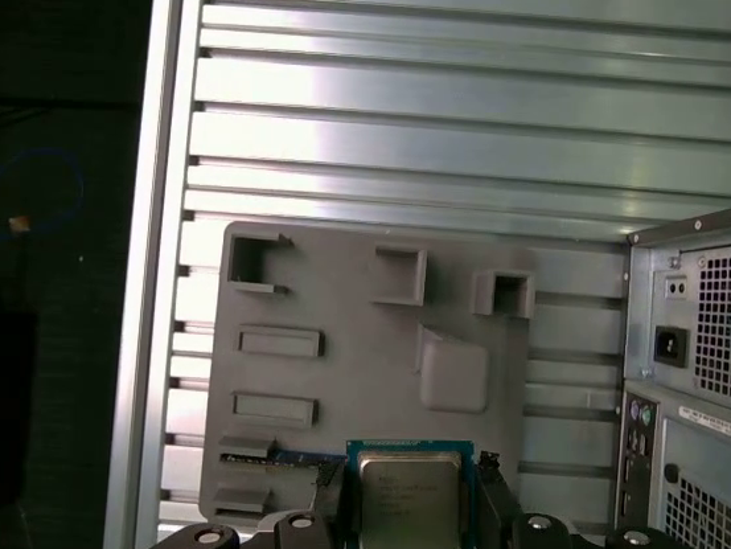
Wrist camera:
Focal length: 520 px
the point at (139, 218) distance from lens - 0.4 m
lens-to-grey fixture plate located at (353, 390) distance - 0.4 m
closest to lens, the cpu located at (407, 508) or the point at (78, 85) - the cpu located at (407, 508)
